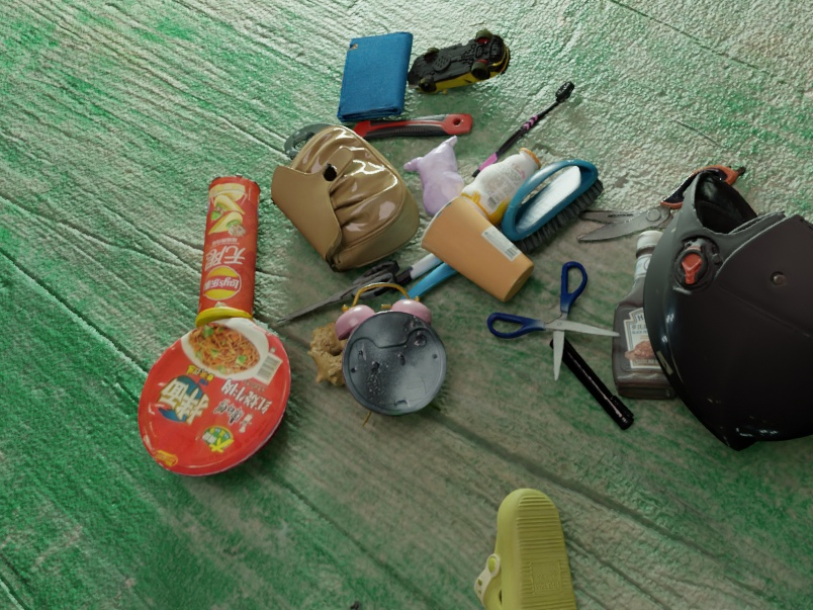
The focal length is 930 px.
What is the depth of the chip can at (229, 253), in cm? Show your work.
Edge pixels: (234, 175), (227, 307)
Physical span parallel to the image plane ≈ 17.1 cm
Span in the image = sqrt((234 - 227)^2 + (307 - 175)^2) = 132 px
Distance = focal length * physical span / span in the image = 930 * 17.1 / 132 = 120.5 cm
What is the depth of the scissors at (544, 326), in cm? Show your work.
Edge pixels: (492, 334), (586, 271)
Physical span parallel to the image plane ≈ 12.9 cm
Span in the image = sqrt((586 - 492)^2 + (334 - 271)^2) = 113 px
Distance = focal length * physical span / span in the image = 930 * 12.9 / 113 = 106.2 cm
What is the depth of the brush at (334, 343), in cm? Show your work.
Edge pixels: (315, 381), (421, 303)
Physical span parallel to the image plane ≈ 15.9 cm
Span in the image = sqrt((421 - 315)^2 + (381 - 303)^2) = 132 px
Distance = focal length * physical span / span in the image = 930 * 15.9 / 132 = 112.0 cm
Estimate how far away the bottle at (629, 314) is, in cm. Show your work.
Edge pixels: (643, 231), (656, 399)
Physical span parallel to the image plane ≈ 18.9 cm
Span in the image = sqrt((656 - 643)^2 + (399 - 231)^2) = 169 px
Distance = focal length * physical span / span in the image = 930 * 18.9 / 169 = 104.0 cm
